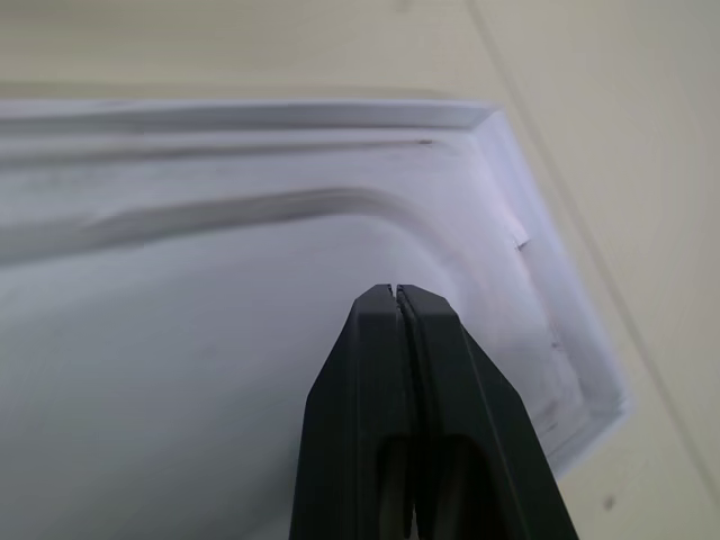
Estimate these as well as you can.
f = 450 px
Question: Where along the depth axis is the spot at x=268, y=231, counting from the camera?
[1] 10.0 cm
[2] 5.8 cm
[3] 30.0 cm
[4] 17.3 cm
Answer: 1

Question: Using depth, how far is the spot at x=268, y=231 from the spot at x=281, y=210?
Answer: 0.6 cm

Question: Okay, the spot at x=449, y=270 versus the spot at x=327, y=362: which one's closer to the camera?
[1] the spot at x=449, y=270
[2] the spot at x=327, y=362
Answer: 2

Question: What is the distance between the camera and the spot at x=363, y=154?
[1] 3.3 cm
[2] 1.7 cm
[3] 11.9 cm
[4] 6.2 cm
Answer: 3

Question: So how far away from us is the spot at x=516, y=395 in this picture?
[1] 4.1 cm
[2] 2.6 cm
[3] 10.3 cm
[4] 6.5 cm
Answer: 4

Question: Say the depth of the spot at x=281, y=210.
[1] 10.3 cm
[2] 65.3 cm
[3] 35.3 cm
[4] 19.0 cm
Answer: 1

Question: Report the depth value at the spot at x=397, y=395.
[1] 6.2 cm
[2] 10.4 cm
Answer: 1

